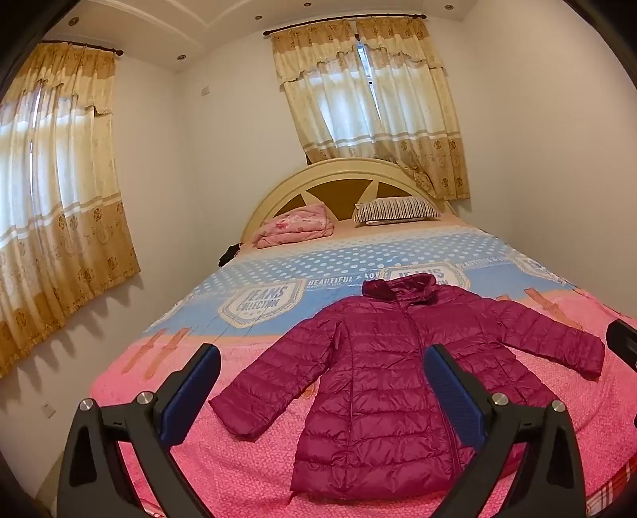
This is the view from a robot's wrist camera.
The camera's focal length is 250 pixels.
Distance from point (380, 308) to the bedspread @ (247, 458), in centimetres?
around 46.2 cm
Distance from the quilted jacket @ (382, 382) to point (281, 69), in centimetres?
around 224.0 cm
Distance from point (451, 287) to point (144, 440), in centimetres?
around 71.8 cm
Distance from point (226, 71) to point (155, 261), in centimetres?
around 186.8 cm
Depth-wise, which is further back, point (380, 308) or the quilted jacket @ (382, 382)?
point (380, 308)
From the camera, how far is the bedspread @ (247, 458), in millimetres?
around 292 mm
